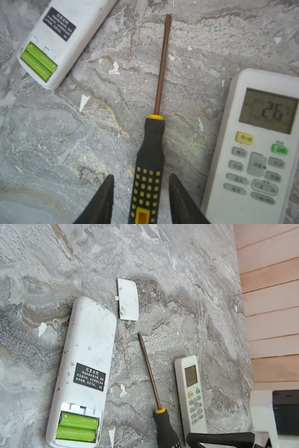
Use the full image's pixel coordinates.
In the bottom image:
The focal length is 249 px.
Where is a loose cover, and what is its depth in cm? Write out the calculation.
Position in the image: (127, 298)
Opposite edges: (127, 279), (127, 320)
Size in the image = 320 − 279 = 41 px
Real size ≈ 5.0 cm
Distance = focal length × real size / size in the image = 249 × 5.0 / 41 = 30.4 cm
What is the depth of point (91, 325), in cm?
24.7
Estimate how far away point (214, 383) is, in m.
0.485
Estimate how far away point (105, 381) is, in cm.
25.1
